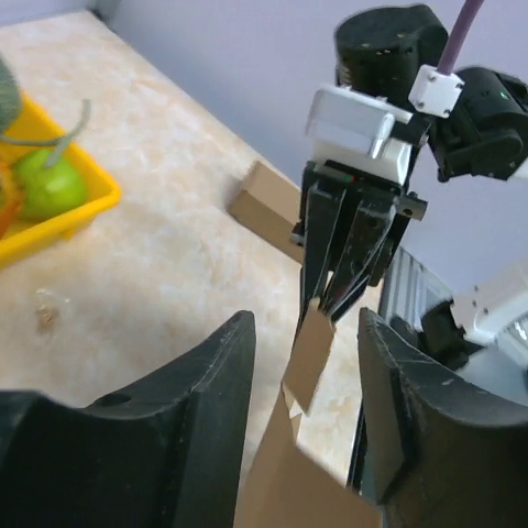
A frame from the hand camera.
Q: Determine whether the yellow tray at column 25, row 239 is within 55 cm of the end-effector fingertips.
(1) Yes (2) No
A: (1) Yes
